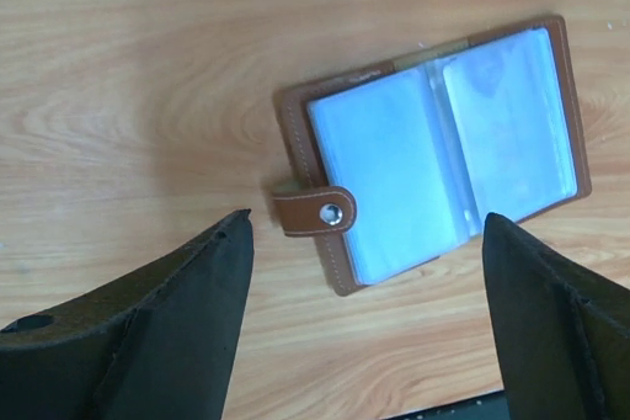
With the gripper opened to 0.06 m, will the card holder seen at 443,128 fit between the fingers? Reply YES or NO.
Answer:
NO
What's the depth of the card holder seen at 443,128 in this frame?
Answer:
0.265 m
